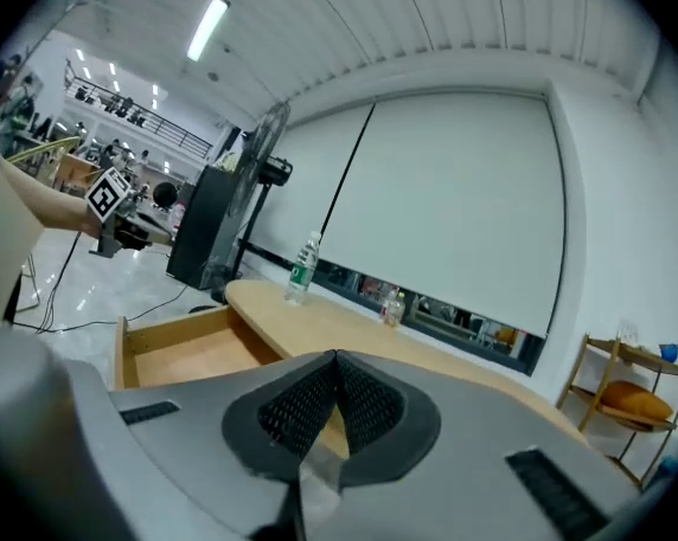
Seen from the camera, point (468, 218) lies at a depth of 37 in.
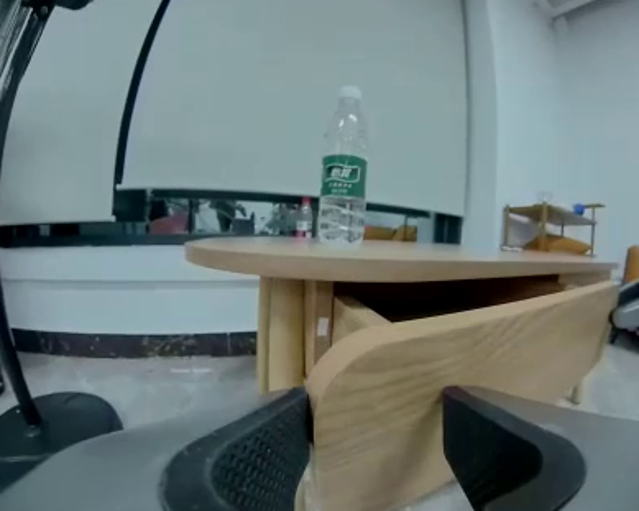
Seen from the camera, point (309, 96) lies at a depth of 41 in.
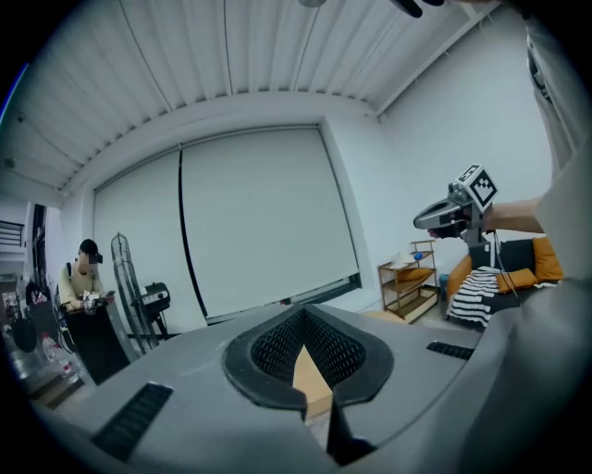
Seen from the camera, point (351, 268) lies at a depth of 60 in.
